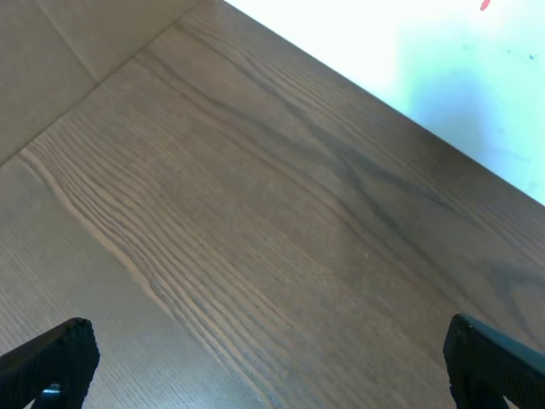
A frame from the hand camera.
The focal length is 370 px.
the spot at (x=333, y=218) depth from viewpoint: 41.5 centimeters
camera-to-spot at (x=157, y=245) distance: 41.0 centimeters
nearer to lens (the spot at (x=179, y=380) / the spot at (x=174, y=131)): the spot at (x=179, y=380)
